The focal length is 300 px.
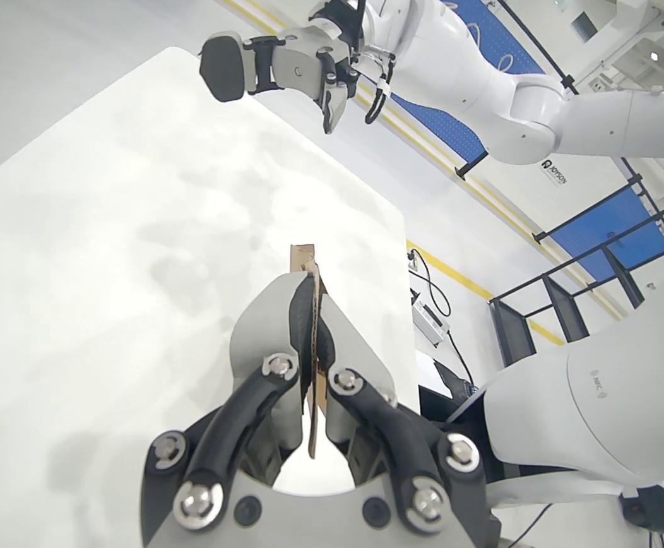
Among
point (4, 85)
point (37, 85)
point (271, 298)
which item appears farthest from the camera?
point (37, 85)

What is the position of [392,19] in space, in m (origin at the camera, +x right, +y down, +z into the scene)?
(0.070, -0.295, 0.363)

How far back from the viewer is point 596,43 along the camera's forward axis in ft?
12.52

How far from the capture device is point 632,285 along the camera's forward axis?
1.65 meters

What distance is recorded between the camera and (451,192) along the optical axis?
2976 millimetres

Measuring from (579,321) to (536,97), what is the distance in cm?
192.1

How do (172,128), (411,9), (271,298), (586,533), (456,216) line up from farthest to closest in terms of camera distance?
(456,216), (586,533), (172,128), (411,9), (271,298)

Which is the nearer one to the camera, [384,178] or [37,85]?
[37,85]

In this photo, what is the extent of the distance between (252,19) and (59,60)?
1820 millimetres

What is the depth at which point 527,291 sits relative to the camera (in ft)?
8.62

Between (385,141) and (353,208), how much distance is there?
235.6 centimetres

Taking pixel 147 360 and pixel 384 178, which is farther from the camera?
pixel 384 178

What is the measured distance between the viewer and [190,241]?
366mm

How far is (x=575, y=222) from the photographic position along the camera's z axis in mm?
3535

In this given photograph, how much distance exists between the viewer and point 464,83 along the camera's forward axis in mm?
417

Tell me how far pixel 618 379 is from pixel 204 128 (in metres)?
0.69

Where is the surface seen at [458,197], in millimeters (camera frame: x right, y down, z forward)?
(1218, -730, 3015)

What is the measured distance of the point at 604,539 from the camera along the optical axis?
162.2cm

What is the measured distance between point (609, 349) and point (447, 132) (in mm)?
3282

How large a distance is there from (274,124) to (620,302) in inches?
196.23

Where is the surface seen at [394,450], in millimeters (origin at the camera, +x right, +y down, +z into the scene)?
(15, 41, 67)

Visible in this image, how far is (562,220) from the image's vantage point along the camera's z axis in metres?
3.58

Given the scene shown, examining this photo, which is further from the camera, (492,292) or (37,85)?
(492,292)
